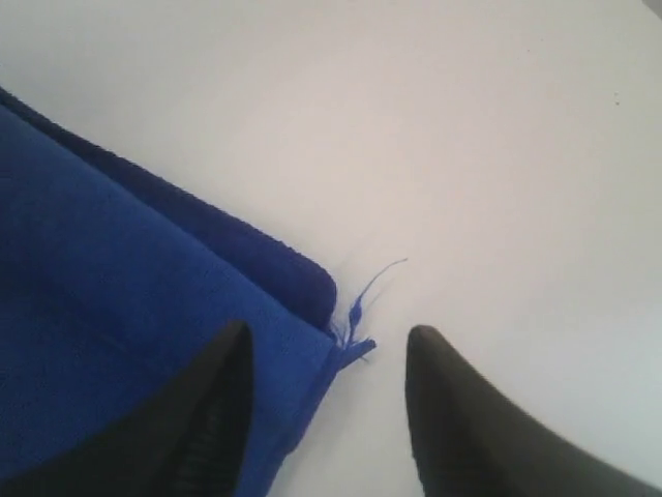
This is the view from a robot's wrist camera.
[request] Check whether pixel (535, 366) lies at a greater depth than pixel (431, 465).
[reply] yep
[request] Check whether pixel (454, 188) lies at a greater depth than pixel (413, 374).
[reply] yep
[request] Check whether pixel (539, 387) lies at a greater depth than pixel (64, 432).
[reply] yep
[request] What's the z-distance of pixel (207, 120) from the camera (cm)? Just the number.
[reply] 22.8
